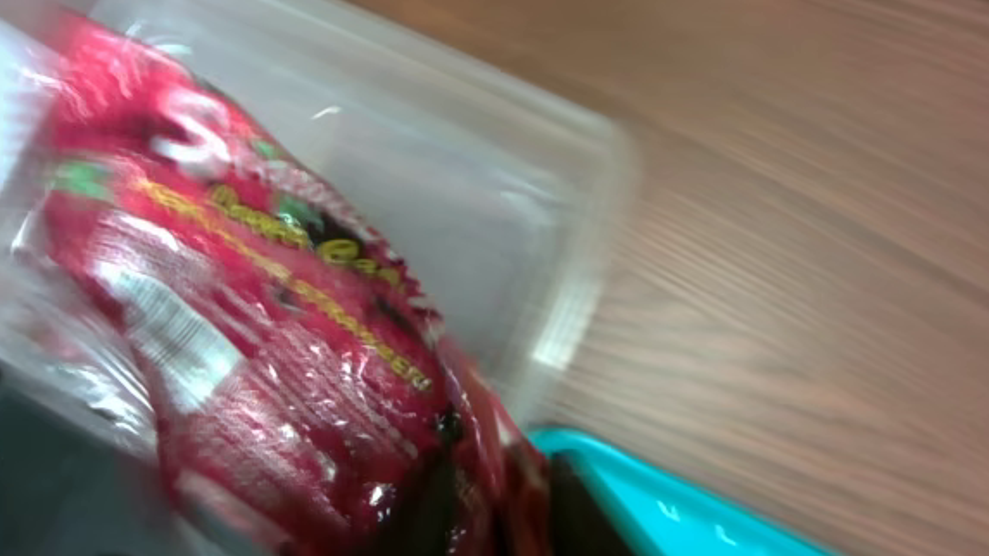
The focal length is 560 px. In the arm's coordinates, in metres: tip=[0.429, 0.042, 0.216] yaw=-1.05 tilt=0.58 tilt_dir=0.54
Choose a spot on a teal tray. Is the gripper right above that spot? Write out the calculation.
Teal tray: at (701, 543)
Spot straight below the gripper: (502, 383)
Offset right in the image ≈ 0.108 m
Offset up in the image ≈ -0.083 m
Image right, in the arm's axes = (cos(yaw), sin(yaw)) = (cos(-1.05), sin(-1.05)) = (0.498, -0.867)
Image up, in the arm's axes = (-sin(yaw), cos(yaw)) = (0.867, 0.498)
Move = offset right · image right + offset up · image up = 0.108 · (0.498, -0.867) + (-0.083) · (0.867, 0.498) = (-0.018, -0.135) m
Goal = tip + move = (0.429, 0.042) + (-0.018, -0.135) = (0.411, -0.093) m
Length of the move = √((-0.018)² + (-0.135)²) = 0.136 m
Lined up (within 0.02 m)? 0.136 ≥ 0.02, so no
